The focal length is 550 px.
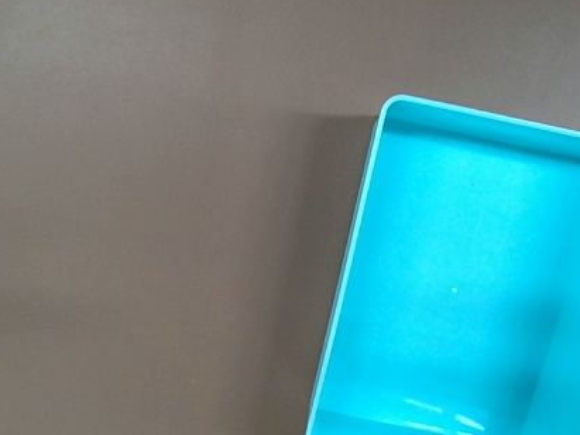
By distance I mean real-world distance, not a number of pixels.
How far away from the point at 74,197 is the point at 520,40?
1.431 feet

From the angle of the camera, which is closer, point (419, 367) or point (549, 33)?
point (549, 33)

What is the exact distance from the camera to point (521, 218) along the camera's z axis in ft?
1.691

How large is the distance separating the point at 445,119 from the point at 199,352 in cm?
32.0

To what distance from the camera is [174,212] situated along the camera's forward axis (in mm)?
526

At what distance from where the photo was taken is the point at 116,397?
1.815 ft

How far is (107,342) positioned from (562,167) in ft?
1.544

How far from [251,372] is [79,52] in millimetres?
346

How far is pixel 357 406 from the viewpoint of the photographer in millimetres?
545

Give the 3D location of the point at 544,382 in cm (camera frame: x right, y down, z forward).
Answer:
(24.7, 16.0, 52.1)

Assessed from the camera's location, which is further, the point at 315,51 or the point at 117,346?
the point at 117,346

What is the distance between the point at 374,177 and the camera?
1.682ft

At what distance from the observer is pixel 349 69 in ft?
1.656

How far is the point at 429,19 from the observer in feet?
1.630

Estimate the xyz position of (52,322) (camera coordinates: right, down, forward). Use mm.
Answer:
(-241, 107, 544)

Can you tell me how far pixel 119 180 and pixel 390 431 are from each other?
1.185ft

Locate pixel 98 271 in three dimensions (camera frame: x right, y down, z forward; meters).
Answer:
(-0.190, 0.054, 0.536)

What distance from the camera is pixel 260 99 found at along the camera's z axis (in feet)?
1.675

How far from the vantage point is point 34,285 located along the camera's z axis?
0.540 metres

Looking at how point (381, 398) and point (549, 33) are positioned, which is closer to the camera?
point (549, 33)

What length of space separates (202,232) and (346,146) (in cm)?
15.9
